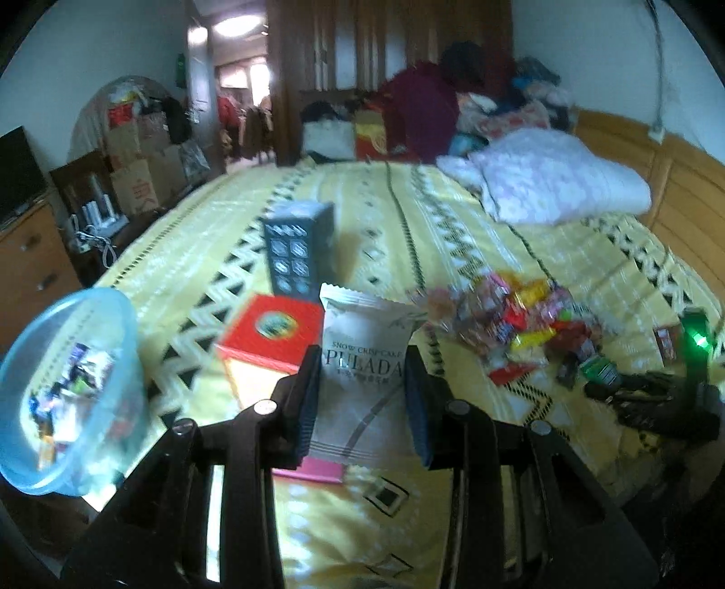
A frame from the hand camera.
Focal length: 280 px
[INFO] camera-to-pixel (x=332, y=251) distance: 40.0 cm
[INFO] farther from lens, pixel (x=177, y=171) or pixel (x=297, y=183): pixel (x=177, y=171)
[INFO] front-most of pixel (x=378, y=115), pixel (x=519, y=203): pixel (x=519, y=203)
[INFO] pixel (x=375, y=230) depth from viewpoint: 68.2 cm
